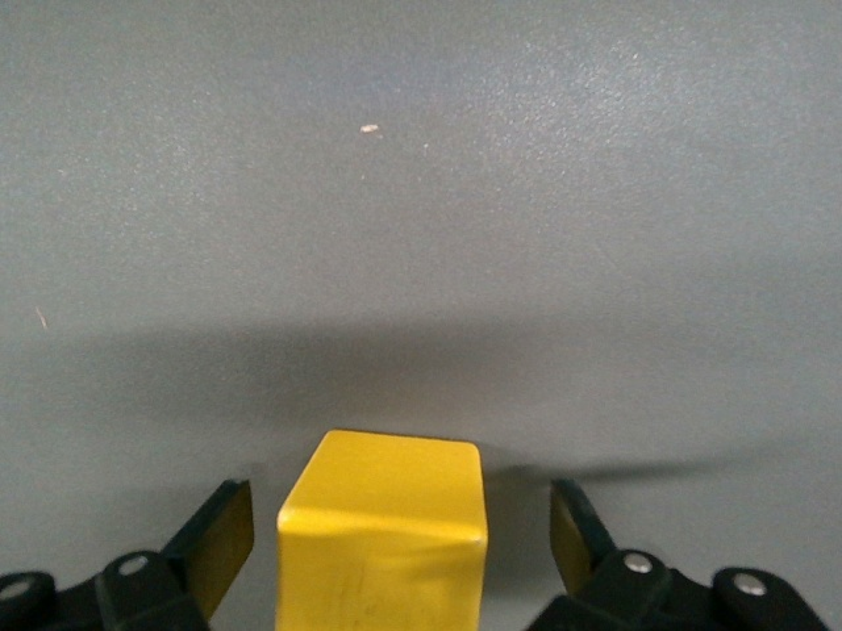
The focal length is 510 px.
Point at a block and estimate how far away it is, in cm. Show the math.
Position in the image: (384, 531)
Edge pixels: (278, 529), (485, 532)
Span in the image = sqrt((485 - 278)^2 + (532 - 529)^2) = 207 px
Real span ≈ 4.7 cm
Distance from the camera = focal length * real span / span in the image = 510 * 4.7 / 207 = 11.6 cm
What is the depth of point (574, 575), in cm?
12.3
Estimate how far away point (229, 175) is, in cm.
15.2
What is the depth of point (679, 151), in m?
0.146
